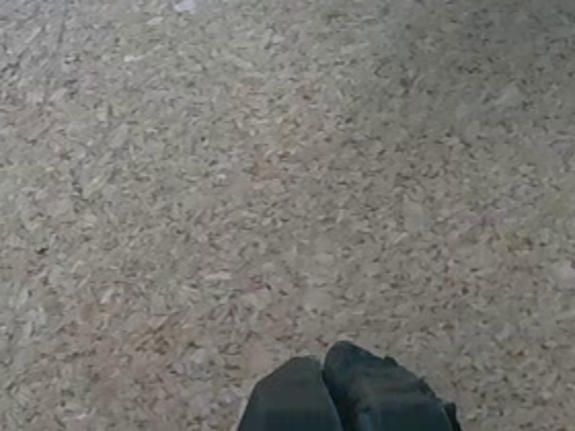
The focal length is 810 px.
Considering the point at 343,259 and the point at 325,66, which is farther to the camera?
the point at 325,66

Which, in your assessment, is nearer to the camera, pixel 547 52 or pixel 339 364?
pixel 339 364

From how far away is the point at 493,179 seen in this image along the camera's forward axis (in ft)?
0.42

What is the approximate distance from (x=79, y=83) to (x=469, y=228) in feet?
0.24

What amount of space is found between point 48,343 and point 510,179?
0.241 ft

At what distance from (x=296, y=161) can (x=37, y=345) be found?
0.162ft

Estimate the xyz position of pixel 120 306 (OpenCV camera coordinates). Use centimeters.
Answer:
(-2.4, 1.3, 11.5)

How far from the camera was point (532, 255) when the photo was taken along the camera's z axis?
0.389ft

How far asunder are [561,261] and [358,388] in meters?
0.05

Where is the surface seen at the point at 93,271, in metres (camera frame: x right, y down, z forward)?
(-0.029, 0.008, 0.119)

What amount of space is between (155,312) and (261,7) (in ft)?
0.23

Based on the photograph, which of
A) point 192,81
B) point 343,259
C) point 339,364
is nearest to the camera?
point 339,364

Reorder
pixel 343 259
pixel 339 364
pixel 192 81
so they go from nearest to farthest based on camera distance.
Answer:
1. pixel 339 364
2. pixel 343 259
3. pixel 192 81

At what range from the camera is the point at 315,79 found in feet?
0.47

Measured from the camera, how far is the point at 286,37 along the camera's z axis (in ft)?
0.49

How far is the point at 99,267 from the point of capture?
0.12m

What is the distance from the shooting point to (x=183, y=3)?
15.8 cm

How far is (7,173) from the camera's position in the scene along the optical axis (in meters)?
0.13

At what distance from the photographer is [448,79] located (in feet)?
0.47

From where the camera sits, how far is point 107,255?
0.12 metres

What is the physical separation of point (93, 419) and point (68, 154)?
0.159 feet

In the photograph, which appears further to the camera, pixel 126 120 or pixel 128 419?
pixel 126 120

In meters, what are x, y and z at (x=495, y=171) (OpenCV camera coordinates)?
(0.032, -0.007, 0.129)
